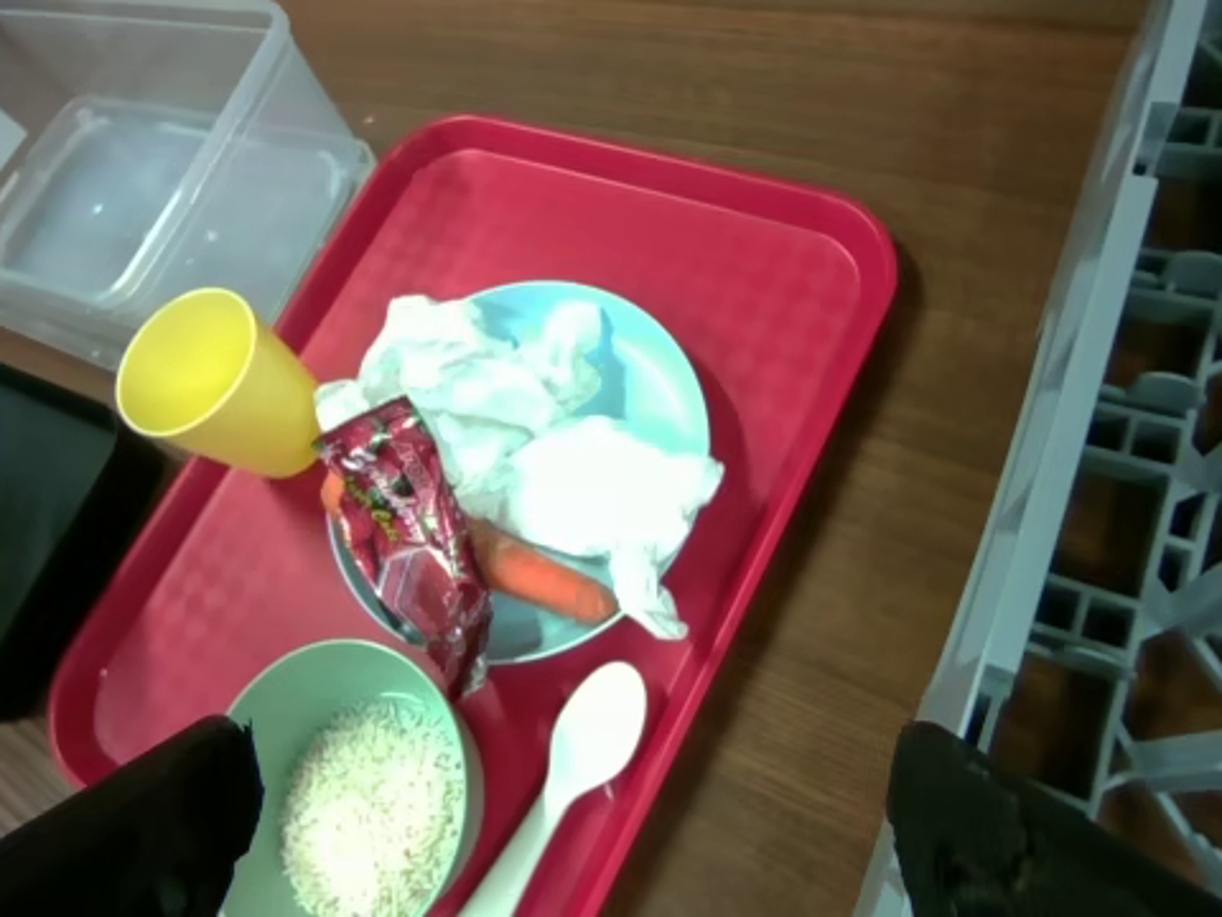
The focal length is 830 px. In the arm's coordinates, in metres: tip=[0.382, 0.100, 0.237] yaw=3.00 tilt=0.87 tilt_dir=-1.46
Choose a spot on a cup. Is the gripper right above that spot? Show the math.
Cup: pixel (204, 340)
Going straight down, the gripper lands at: (748, 797)
Error right in the picture ≈ -0.241 m
Error up in the picture ≈ 0.205 m
Picture right, in the arm's axes = (cos(yaw), sin(yaw)) = (cos(3.00), sin(3.00)) = (-0.990, 0.141)
Picture up, in the arm's axes = (-sin(yaw), cos(yaw)) = (-0.141, -0.990)
Move = error right × picture right + error up × picture up = -0.241 × (-0.990, 0.141) + 0.205 × (-0.141, -0.990) = (0.210, -0.237) m
Target = tip + move = (0.382, 0.100) + (0.210, -0.237) = (0.592, -0.137) m
Distance to move = √(0.210² + (-0.237)²) = 0.317 m
Lined up (within 0.02 m)? 0.317 ≥ 0.02, so no
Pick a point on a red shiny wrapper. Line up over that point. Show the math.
Red shiny wrapper: pixel (403, 520)
Going straight down, the gripper lands at: (748, 797)
Error right in the picture ≈ -0.135 m
Error up in the picture ≈ 0.109 m
Picture right, in the arm's axes = (cos(yaw), sin(yaw)) = (cos(3.00), sin(3.00)) = (-0.990, 0.141)
Picture up, in the arm's axes = (-sin(yaw), cos(yaw)) = (-0.141, -0.990)
Move = error right × picture right + error up × picture up = -0.135 × (-0.990, 0.141) + 0.109 × (-0.141, -0.990) = (0.118, -0.127) m
Target = tip + move = (0.382, 0.100) + (0.118, -0.127) = (0.500, -0.027) m
Distance to move = √(0.118² + (-0.127)²) = 0.173 m
Lined up before moving (within 0.02 m)? 0.173 ≥ 0.02, so no
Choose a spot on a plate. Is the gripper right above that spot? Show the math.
Plate: pixel (653, 396)
Going straight down, the gripper lands at: (748, 797)
Error right in the picture ≈ -0.029 m
Error up in the picture ≈ 0.170 m
Picture right, in the arm's axes = (cos(yaw), sin(yaw)) = (cos(3.00), sin(3.00)) = (-0.990, 0.141)
Picture up, in the arm's axes = (-sin(yaw), cos(yaw)) = (-0.141, -0.990)
Move = error right × picture right + error up × picture up = -0.029 × (-0.990, 0.141) + 0.170 × (-0.141, -0.990) = (0.005, -0.172) m
Target = tip + move = (0.382, 0.100) + (0.005, -0.172) = (0.387, -0.072) m
Distance to move = √(0.005² + (-0.172)²) = 0.172 m
Lined up (within 0.02 m)? 0.172 ≥ 0.02, so no
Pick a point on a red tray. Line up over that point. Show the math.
Red tray: pixel (754, 258)
Going straight down, the gripper lands at: (748, 797)
Error right in the picture ≈ 0.021 m
Error up in the picture ≈ 0.240 m
Picture right, in the arm's axes = (cos(yaw), sin(yaw)) = (cos(3.00), sin(3.00)) = (-0.990, 0.141)
Picture up, in the arm's axes = (-sin(yaw), cos(yaw)) = (-0.141, -0.990)
Move = error right × picture right + error up × picture up = 0.021 × (-0.990, 0.141) + 0.240 × (-0.141, -0.990) = (-0.055, -0.235) m
Target = tip + move = (0.382, 0.100) + (-0.055, -0.235) = (0.327, -0.135) m
Distance to move = √((-0.055)² + (-0.235)²) = 0.241 m
Lined up before moving (within 0.02 m)? 0.241 ≥ 0.02, so no
